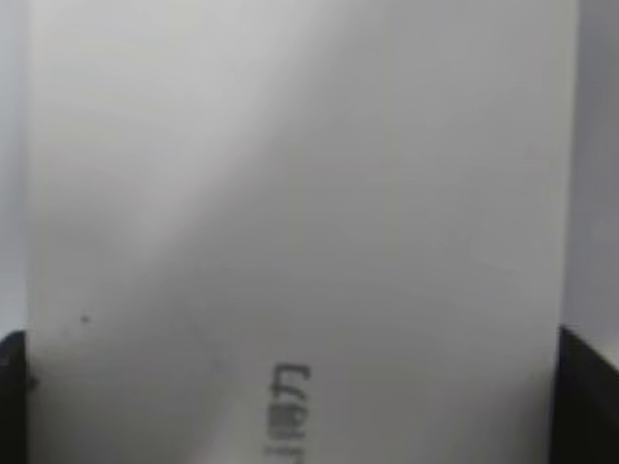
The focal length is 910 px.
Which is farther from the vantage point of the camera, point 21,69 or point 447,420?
point 21,69

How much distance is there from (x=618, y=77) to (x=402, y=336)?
59 mm

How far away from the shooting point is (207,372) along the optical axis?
106mm

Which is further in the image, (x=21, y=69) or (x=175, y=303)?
(x=21, y=69)

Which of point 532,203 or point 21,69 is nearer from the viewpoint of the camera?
point 532,203

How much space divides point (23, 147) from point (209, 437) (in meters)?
0.056

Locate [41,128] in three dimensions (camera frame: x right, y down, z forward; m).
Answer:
(-0.031, -0.012, 0.103)

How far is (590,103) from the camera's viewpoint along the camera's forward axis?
5.43 inches

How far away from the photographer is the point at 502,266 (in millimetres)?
104

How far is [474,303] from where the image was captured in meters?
0.105

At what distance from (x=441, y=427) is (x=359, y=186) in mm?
30

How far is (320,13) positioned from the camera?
10.1cm

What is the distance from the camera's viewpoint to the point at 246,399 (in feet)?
0.349

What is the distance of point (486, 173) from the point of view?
0.103 metres

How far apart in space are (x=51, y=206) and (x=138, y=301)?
15mm

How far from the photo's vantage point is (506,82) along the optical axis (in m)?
0.102

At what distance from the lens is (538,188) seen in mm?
103

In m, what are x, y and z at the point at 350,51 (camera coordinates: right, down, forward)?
(0.005, -0.020, 0.102)

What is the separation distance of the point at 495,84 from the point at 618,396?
36mm

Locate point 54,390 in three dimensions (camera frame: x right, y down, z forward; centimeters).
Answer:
(-3.0, 1.8, 10.7)
